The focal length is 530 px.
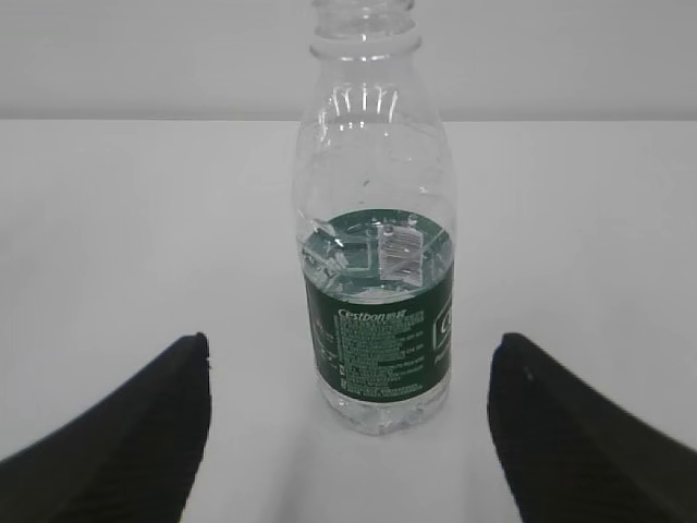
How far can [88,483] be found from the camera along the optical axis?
2.67 inches

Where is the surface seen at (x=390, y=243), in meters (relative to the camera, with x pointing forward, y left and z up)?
(0.180, -0.013, -0.001)

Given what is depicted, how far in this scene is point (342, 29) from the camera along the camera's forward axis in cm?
15.4

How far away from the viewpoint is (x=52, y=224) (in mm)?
382

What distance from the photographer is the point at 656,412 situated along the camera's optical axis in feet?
0.76

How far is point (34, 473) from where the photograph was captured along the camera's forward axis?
6.9 centimetres

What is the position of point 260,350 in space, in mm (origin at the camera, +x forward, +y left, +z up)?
(275, 46, -56)

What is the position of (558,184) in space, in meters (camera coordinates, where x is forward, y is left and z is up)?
(0.382, -0.148, 0.040)

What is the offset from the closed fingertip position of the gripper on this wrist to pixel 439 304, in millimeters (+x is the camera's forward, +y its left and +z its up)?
(77, -34, 2)

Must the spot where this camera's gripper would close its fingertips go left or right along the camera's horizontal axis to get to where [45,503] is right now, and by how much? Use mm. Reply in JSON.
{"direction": "left", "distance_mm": 34}

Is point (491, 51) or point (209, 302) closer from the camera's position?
point (209, 302)

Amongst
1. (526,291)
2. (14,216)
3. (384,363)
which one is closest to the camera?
(384,363)

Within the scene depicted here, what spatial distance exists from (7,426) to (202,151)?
0.883 ft

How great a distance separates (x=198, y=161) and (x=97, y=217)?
0.10 metres

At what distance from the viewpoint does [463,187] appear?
38.7 centimetres

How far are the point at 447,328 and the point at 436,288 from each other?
0.03m

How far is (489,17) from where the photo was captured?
1.448 ft

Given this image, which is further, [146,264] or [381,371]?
[146,264]

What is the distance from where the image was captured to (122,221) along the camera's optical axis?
0.38 metres

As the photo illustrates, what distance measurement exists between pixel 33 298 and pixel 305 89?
0.29 meters

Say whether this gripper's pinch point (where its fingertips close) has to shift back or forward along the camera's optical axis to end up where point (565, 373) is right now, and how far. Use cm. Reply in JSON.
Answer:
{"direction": "back", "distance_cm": 2.4}

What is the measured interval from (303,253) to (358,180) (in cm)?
3.7

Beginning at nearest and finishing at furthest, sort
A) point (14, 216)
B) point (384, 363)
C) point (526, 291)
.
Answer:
point (384, 363) < point (526, 291) < point (14, 216)

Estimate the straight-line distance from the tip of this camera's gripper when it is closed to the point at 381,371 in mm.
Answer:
87

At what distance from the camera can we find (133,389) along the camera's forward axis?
3.62 inches

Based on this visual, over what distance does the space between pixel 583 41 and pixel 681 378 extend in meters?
0.30

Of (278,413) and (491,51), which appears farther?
(491,51)
